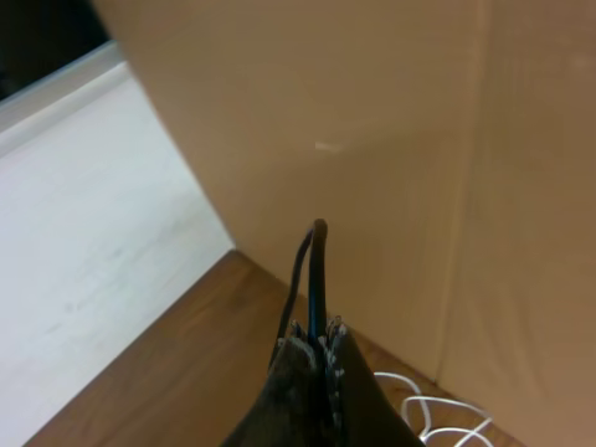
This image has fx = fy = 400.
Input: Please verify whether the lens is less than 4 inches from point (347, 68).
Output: no
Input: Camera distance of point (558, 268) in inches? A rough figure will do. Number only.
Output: 10
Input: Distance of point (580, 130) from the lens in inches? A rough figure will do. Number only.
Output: 7
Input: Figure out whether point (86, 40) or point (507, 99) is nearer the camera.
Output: point (507, 99)
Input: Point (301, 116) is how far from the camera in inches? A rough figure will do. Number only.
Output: 12
